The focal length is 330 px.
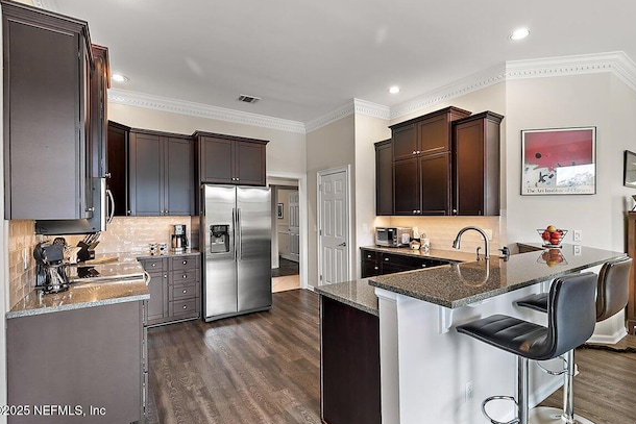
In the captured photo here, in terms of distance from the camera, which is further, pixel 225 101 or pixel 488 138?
pixel 225 101

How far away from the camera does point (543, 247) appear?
3.02m

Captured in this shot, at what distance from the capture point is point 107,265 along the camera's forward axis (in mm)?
3449

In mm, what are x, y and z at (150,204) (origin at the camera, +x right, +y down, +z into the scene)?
(-2203, -99, 4403)

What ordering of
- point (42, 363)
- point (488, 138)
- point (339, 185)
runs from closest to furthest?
point (42, 363) → point (488, 138) → point (339, 185)

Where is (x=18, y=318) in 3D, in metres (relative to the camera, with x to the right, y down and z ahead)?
(-1.57, 0.56, 1.77)

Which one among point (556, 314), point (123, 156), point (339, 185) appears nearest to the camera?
point (556, 314)

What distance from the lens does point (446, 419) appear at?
182cm

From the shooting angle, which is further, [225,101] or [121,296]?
[225,101]

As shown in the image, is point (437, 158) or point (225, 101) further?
point (225, 101)

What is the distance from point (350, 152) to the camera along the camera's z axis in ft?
16.4

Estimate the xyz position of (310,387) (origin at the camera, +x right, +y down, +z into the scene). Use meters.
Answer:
(-0.06, 1.40, 2.67)

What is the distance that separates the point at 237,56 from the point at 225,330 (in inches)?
123

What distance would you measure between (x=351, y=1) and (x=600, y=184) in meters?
3.11

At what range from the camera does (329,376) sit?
6.81 ft

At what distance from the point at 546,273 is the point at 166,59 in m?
3.91

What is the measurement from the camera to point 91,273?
287 cm

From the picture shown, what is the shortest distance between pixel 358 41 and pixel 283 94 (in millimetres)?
1656

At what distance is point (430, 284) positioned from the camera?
1593mm

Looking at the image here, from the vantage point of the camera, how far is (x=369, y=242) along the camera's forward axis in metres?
5.02

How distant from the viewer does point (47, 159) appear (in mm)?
1783

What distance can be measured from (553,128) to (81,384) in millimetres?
4622

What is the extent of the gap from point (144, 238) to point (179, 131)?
1625 millimetres
